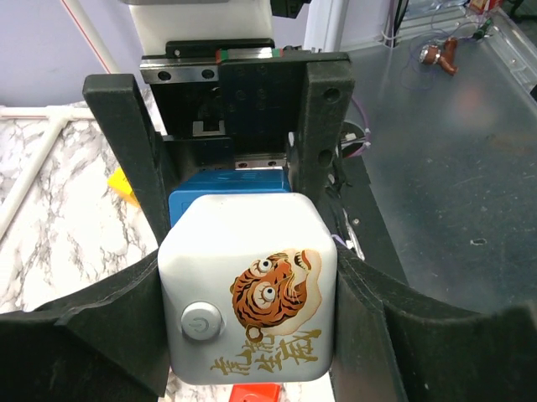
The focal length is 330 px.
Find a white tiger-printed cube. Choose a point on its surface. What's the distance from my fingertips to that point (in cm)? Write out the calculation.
Where the fingertips would meet: at (256, 246), depth ≈ 14.9 cm
White tiger-printed cube: at (248, 260), depth ≈ 10.0 cm
Ahead = object depth − fingertip depth = 10.0 − 14.9 = -4.9 cm
Right of the fingertips ≈ 0.0 cm
Down from the fingertips ≈ -0.2 cm
Straight-line distance = √(ahead² + right² + down²) = √((-4.9)² + 0.0² + (-0.2)²) = 4.9 cm
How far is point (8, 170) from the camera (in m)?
0.706
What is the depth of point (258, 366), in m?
0.110
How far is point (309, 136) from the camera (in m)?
0.158
